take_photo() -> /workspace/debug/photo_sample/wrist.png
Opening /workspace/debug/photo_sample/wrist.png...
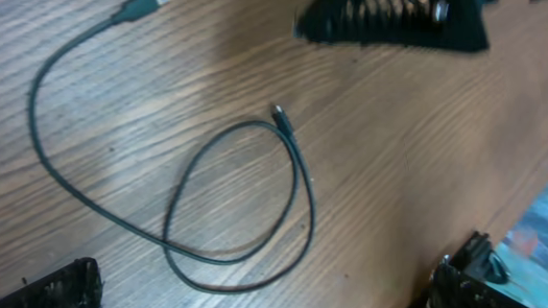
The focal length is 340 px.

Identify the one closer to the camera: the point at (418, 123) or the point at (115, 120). The point at (115, 120).
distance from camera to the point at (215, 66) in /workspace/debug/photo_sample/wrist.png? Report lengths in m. Approximately 0.294 meters.
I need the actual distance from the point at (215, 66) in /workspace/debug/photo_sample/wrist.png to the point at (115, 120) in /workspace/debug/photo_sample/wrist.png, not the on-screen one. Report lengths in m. About 0.094 meters.
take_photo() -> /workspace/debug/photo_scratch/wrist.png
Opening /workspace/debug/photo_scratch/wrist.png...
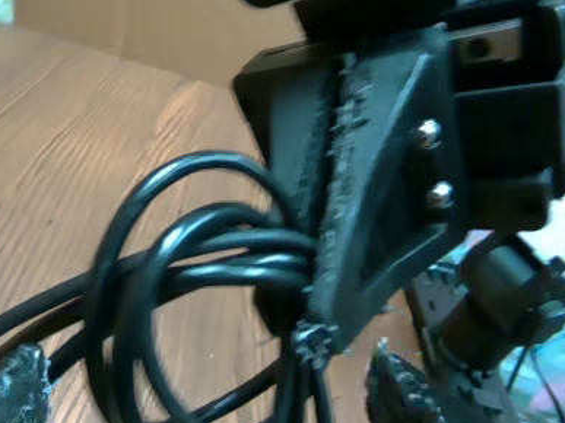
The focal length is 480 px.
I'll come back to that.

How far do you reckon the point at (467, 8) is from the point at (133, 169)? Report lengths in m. Approximately 0.538 meters.
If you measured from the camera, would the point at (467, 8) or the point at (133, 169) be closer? The point at (467, 8) is the nearer one.
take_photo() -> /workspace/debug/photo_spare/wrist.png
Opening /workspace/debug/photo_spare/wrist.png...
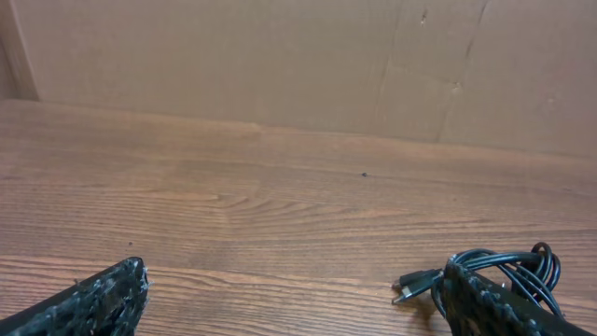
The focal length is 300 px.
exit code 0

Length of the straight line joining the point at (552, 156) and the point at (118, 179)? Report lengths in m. Looks like 0.812 meters.
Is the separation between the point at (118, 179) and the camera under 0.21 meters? No
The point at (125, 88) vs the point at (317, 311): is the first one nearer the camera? No
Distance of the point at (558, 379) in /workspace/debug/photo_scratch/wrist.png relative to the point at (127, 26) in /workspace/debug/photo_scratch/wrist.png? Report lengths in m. It's about 1.402 meters.
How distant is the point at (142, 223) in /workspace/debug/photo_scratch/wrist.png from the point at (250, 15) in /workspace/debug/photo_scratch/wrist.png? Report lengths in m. Just about 0.493 meters.
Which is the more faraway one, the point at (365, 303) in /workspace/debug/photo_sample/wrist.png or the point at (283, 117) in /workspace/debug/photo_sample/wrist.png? Looks like the point at (365, 303) in /workspace/debug/photo_sample/wrist.png.
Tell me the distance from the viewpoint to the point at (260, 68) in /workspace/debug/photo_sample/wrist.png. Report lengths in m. Maybe 0.315 meters.
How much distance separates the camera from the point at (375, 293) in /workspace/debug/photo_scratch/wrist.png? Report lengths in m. Roughly 0.125 meters.
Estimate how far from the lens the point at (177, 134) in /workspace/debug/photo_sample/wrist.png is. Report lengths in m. Somewhere near 0.279 meters.
